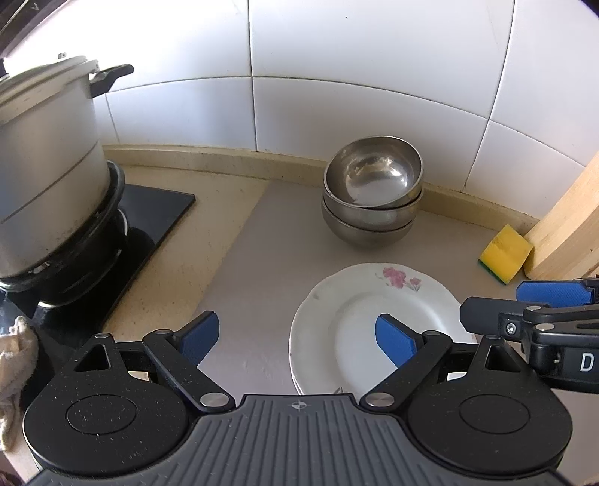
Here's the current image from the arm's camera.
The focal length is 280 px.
the point at <353, 288> / the point at <101, 125> distance (inches): 19.6
the point at <498, 282> depth from viewpoint (inches): 10.5
spatial distance the point at <360, 113> to the point at <498, 282> (inches): 10.2
the point at <517, 212> distance from the point at <115, 304> (inches): 20.6
the point at <517, 212>/the point at <353, 288> closer to camera: point at <353, 288>
closer to viewer the point at <92, 269> vs the point at <360, 113>: point at <92, 269>
the point at <101, 125> depth (inches): 14.4
